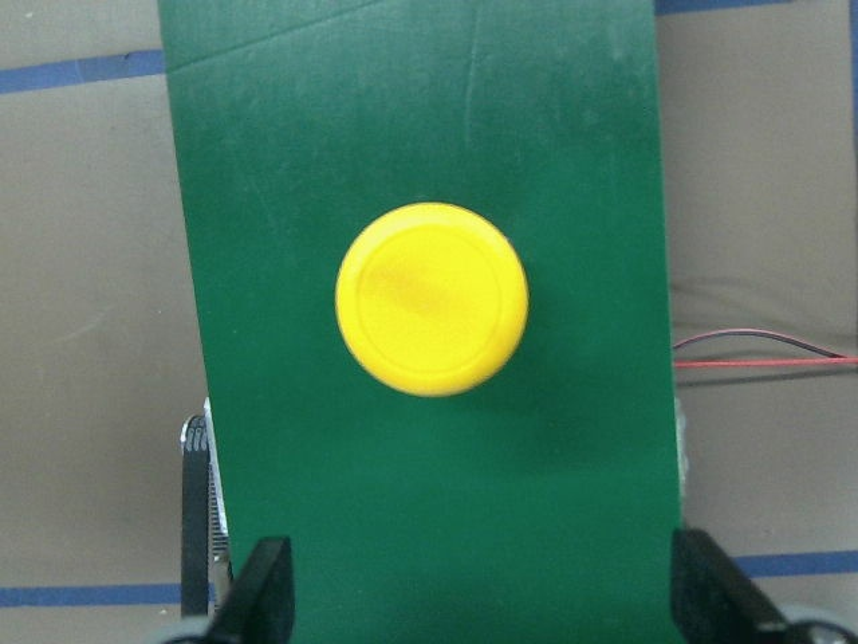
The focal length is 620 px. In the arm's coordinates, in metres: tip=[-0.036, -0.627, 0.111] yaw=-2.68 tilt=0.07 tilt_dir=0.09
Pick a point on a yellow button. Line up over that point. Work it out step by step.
Yellow button: at (431, 282)
Going straight down, the gripper lands at: (478, 497)
Gap right in the picture ≈ -0.011 m
Gap up in the picture ≈ 0.069 m
Picture right, in the arm's axes = (cos(yaw), sin(yaw)) = (cos(-2.68), sin(-2.68)) = (-0.895, -0.445)
Picture up, in the arm's axes = (-sin(yaw), cos(yaw)) = (0.445, -0.895)
Move = gap right × picture right + gap up × picture up = -0.011 × (-0.895, -0.445) + 0.069 × (0.445, -0.895) = (0.041, -0.057) m
New position = tip + move = (-0.036, -0.627) + (0.041, -0.057) = (0.005, -0.684) m
Distance to move = √(0.041² + (-0.057)²) = 0.070 m
Already lined up (within 0.02 m)? 0.070 ≥ 0.02, so no
